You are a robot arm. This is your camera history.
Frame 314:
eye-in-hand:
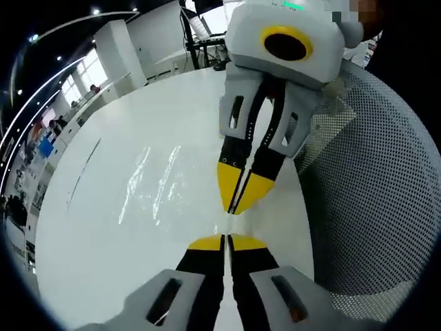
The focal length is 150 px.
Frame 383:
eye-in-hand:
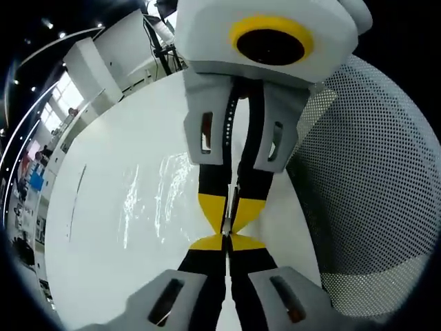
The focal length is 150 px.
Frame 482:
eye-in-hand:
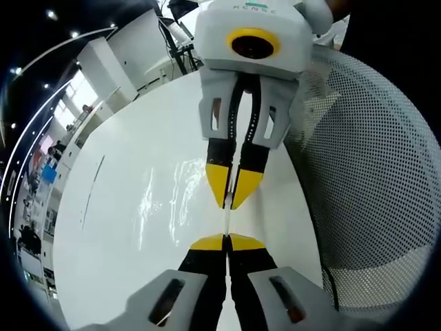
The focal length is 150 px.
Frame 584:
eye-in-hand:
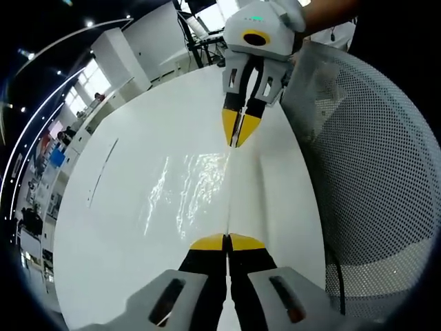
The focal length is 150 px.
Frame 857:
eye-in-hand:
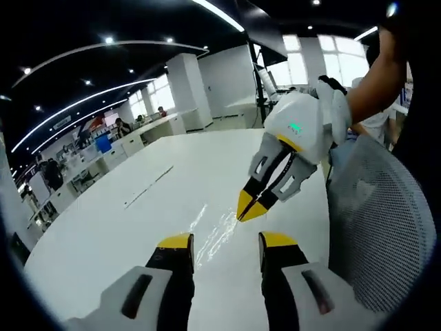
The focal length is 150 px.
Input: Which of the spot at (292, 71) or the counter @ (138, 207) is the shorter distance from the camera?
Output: the counter @ (138, 207)
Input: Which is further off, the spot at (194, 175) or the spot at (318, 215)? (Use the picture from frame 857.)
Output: the spot at (194, 175)
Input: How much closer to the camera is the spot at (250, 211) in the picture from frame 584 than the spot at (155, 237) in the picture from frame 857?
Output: 10.2 cm
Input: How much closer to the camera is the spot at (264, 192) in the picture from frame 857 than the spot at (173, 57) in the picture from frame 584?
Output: 143.8 cm
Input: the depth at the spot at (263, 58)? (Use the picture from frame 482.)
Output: about 6.9 cm
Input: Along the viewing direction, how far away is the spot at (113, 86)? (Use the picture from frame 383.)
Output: about 264.2 cm
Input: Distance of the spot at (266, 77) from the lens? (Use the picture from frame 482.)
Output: about 9.8 cm
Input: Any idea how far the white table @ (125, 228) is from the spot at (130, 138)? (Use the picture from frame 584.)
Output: about 32.3 cm
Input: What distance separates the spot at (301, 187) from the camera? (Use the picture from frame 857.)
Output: about 34.5 cm
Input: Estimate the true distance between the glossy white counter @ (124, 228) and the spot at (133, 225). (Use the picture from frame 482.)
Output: about 3.2 cm
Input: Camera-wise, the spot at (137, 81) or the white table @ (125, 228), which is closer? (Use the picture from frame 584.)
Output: the white table @ (125, 228)
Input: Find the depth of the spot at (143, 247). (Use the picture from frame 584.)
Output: about 19.9 cm
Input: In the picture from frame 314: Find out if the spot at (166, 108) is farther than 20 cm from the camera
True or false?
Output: true
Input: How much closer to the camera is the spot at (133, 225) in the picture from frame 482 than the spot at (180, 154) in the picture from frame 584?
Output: 7.1 cm
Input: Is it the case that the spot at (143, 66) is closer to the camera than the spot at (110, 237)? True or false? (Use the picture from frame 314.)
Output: false
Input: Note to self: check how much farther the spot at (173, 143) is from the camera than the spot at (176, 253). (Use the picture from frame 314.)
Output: about 12.8 cm
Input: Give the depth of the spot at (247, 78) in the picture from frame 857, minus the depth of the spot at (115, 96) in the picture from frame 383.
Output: 118.6 cm
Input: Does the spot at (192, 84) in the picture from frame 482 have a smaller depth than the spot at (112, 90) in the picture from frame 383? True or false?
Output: true
